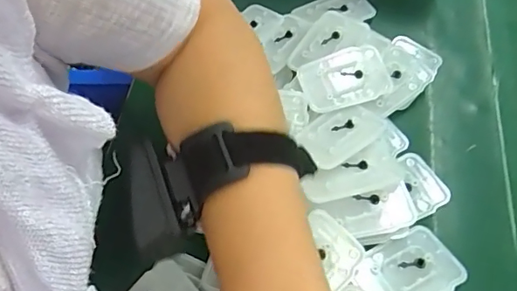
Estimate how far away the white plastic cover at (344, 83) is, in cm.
38.3
